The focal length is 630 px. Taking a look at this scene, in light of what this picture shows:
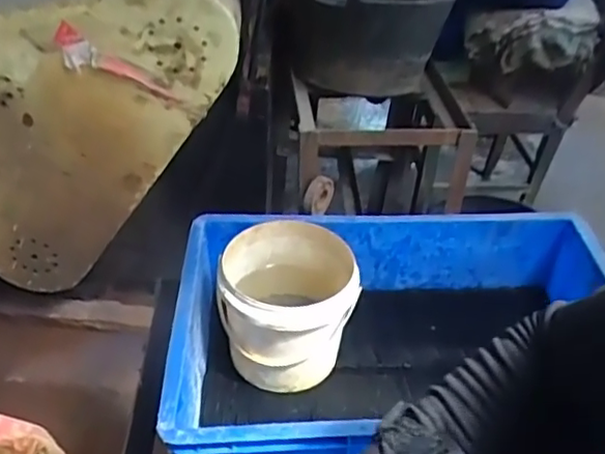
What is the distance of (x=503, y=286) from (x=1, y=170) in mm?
1000

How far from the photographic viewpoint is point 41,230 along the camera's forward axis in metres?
1.41

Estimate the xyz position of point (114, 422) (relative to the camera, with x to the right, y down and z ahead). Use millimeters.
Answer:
(-442, 459, 1493)

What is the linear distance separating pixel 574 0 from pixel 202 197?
1.24m

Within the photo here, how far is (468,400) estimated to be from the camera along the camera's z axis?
35.4 centimetres

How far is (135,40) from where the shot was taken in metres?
1.14

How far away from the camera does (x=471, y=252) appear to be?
0.89 m

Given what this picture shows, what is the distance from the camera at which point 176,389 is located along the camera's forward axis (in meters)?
0.62

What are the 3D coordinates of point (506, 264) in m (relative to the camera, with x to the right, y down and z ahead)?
(0.292, 0.054, 0.908)

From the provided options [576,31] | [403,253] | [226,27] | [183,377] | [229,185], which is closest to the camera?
[183,377]

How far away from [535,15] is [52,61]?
131.3cm

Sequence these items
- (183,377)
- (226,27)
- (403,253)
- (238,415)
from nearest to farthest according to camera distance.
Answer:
(183,377) < (238,415) < (403,253) < (226,27)

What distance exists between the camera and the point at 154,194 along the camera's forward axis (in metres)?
1.38

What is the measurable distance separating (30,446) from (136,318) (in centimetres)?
125.7

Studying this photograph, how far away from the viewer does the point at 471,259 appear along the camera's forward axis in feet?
2.94

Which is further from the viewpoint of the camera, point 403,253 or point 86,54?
point 86,54

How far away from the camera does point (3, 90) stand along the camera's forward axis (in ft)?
3.91

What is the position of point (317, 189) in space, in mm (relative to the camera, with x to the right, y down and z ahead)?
(33, -82, 1370)

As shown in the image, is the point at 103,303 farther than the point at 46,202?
Yes

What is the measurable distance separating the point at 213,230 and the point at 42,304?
100.8 cm

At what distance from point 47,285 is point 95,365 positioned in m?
0.29

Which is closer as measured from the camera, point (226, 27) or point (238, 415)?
point (238, 415)

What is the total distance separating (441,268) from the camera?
90.0cm
